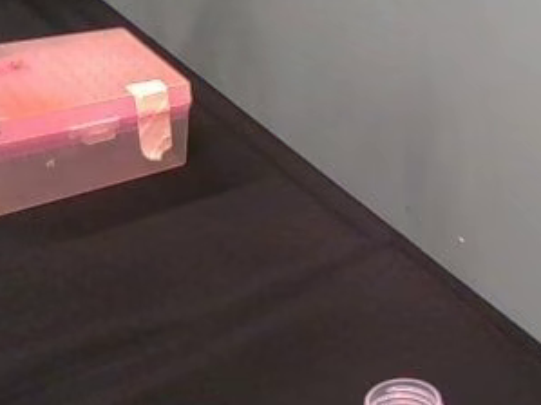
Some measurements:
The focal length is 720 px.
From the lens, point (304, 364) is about 32 cm away.
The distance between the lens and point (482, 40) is 73 cm.
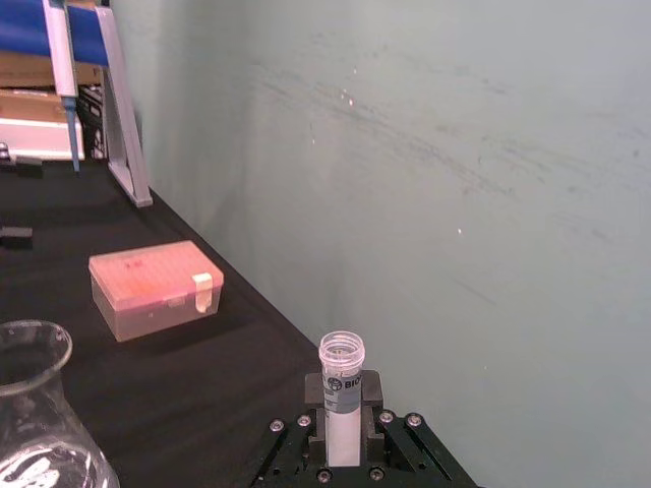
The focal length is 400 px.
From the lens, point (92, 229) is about 55 cm away.
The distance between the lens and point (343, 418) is 15 cm.
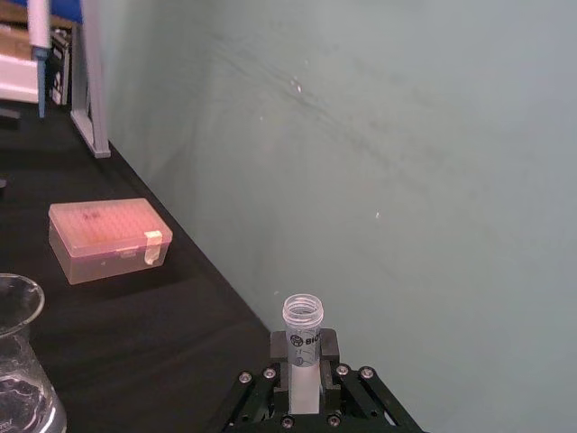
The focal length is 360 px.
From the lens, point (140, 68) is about 122 cm away.
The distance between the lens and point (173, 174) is 117 cm.
